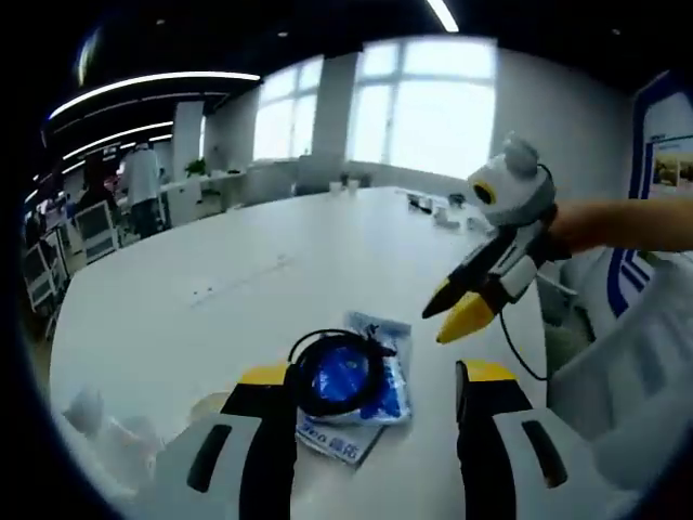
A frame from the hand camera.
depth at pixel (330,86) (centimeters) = 241.3
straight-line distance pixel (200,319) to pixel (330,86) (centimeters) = 334.7
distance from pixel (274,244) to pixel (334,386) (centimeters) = 47.9
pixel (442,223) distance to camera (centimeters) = 93.8
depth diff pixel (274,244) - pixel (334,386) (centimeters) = 37.7
